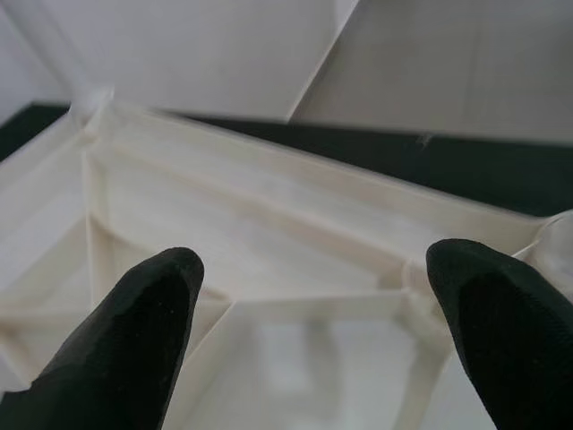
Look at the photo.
How far would I have to move to get from the surface at (135, 321) to the surface at (537, 289) in a straight line? Round it. Spell it out. Answer: Three inches.
How much is the distance from the surface at (156, 407) to the surface at (445, 249)? Round it. Spell it out. Answer: Three inches.
What's the camera's distance to the surface at (140, 329)? Round it. Spell it out. Answer: Three inches.
Hey, which is nearer the camera, the surface at (135, 321) or the surface at (445, 249)? Answer: The surface at (135, 321).
Quick sanity check: the surface at (166, 373) more than 4 inches out from the camera? Write 1 for yes and 0 for no. Answer: 0
From this vantage point, how far off is the surface at (159, 364)? Round it. Spell it out. Answer: Three inches.
How far from the camera would you say the surface at (156, 407) is? Round it. Spell it out. Answer: Three inches.
